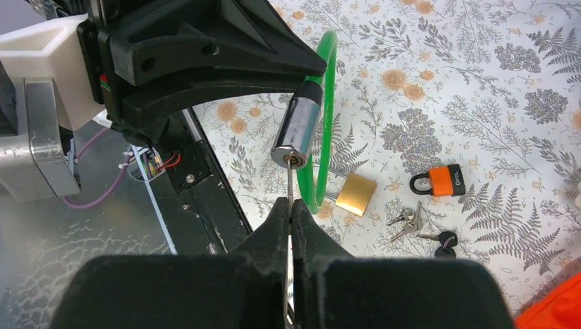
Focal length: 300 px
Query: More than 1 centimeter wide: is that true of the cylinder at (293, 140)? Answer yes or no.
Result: Yes
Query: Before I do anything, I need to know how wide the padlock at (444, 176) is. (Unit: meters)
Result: 0.041 meters
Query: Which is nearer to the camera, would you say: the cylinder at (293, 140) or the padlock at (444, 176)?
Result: The cylinder
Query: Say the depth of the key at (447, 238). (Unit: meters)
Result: 0.420 meters
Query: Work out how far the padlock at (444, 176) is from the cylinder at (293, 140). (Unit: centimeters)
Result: 34.8 centimeters
